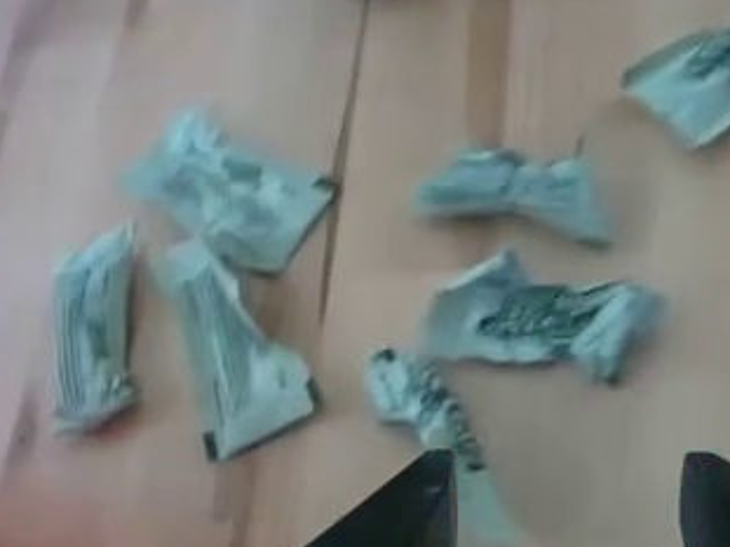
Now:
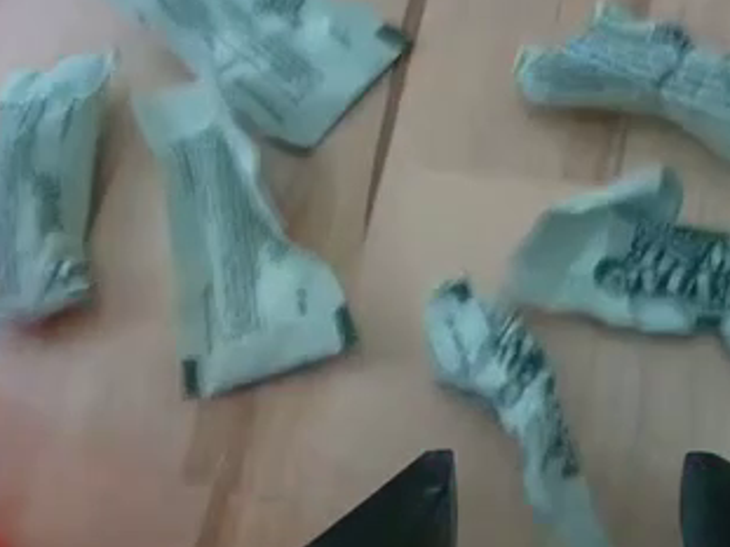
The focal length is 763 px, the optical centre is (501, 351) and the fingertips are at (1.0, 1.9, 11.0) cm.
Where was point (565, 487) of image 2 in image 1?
[472, 477]
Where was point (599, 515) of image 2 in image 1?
[500, 494]
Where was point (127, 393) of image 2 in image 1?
[167, 465]
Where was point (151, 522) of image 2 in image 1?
out of view
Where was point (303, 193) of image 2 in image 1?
[276, 305]
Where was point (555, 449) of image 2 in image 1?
[458, 451]
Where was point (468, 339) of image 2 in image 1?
[395, 387]
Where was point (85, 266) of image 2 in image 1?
[128, 379]
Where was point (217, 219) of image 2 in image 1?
[216, 332]
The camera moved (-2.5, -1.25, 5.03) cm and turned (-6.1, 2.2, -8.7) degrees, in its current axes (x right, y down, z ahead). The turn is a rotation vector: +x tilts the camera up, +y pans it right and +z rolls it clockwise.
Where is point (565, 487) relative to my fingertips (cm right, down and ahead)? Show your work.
Same point in image 1: (472, 477)
Lens distortion: small
Without the rotation = (472, 477) rotated by (6.1, -2.2, 8.7) degrees = (431, 387)
Shift in x = 431 - 565 = -134 px
Pixels from centre = 431 - 501 = -70 px
Depth = (focal length * move right - pixels from centre * move ahead) / shift = (763 * (-2.5) - (-70) * 5.03) / (-134) = (-1907.5 - (-352.1)) / (-134) = -1555.4 / (-134) = 11.6 cm
Right of the camera = (x - centre x) * depth / focal length = (565 - 501) * 11.6 / 763 = 1.0 cm
Down from the camera = (y - centre y) * depth / focal length = (487 - 351) * 11.6 / 763 = 2.1 cm
Offset = (right, down, depth) - fingertips = (1.0, 2.1, 11.6) - (1.0, 1.9, 11.0) = (0.0, 0.2, 0.6) cm
Would closing now pinch that exact spot? maybe
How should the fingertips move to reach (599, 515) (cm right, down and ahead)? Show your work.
Same point in image 1: (500, 494)
Lens distortion: small
Without the rotation = (500, 494) rotated by (6.1, -2.2, 8.7) degrees = (456, 408)
Shift in x = 456 - 599 = -143 px
Pixels from centre = 456 - 501 = -45 px
Depth = (focal length * move right - pixels from centre * move ahead) / shift = (763 * (-2.5) - (-45) * 5.03) / (-143) = (-1907.5 - (-226.35)) / (-143) = -1681.15 / (-143) = 11.8 cm
Right of the camera = (x - centre x) * depth / focal length = (599 - 501) * 11.8 / 763 = 1.5 cm
Down from the camera = (y - centre y) * depth / focal length = (515 - 351) * 11.8 / 763 = 2.5 cm
Offset = (right, down, depth) - fingertips = (1.5, 2.5, 11.8) - (1.0, 1.9, 11.0) = (0.5, 0.6, 0.8) cm
Would closing now pinch that exact spot? yes
